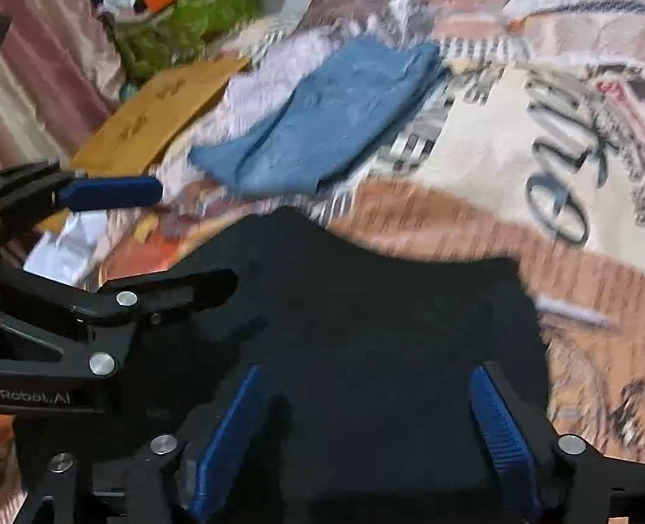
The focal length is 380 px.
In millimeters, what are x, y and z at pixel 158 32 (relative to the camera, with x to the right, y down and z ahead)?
(-706, -947, 1249)

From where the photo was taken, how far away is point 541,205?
0.245m

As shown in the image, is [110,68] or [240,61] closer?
[240,61]

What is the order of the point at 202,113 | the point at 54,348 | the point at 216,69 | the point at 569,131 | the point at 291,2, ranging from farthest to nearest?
the point at 291,2
the point at 216,69
the point at 202,113
the point at 569,131
the point at 54,348

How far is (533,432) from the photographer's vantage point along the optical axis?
0.230 feet

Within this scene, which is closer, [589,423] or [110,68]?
[589,423]

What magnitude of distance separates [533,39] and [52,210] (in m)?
0.577

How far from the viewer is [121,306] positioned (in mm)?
108

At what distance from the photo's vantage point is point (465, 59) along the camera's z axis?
0.454 meters

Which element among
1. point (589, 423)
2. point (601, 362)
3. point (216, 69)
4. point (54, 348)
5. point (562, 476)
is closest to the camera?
point (562, 476)

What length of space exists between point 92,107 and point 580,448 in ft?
6.079

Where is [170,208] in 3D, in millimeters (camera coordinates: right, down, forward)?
(-178, -63, 414)

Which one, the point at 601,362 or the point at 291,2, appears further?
the point at 291,2

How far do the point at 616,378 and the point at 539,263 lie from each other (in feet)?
0.323

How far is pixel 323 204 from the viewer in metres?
0.323

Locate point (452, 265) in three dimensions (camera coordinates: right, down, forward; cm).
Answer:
(6.6, 0.1, 18.6)

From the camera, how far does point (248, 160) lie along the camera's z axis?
0.439 metres

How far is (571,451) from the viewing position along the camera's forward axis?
6.0cm

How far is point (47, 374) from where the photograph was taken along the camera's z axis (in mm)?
79

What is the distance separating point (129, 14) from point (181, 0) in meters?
0.310

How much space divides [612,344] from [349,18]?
61.3 centimetres

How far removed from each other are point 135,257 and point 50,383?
0.331m

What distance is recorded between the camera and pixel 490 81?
0.328 meters
